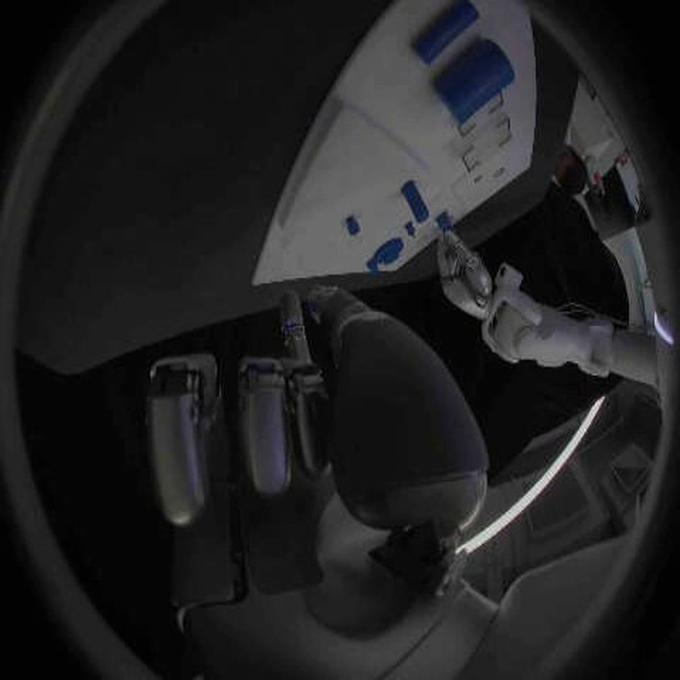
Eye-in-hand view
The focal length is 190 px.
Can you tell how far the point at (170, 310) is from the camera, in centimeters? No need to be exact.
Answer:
The depth is 20cm.
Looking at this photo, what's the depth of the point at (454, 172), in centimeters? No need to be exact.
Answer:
18cm from the camera.
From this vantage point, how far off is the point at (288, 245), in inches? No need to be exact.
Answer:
It's 8in away.
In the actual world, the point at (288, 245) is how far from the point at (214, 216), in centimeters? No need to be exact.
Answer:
Estimated: 9cm.
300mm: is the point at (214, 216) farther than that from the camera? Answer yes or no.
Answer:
no
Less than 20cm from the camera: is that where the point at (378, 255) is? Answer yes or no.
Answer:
no
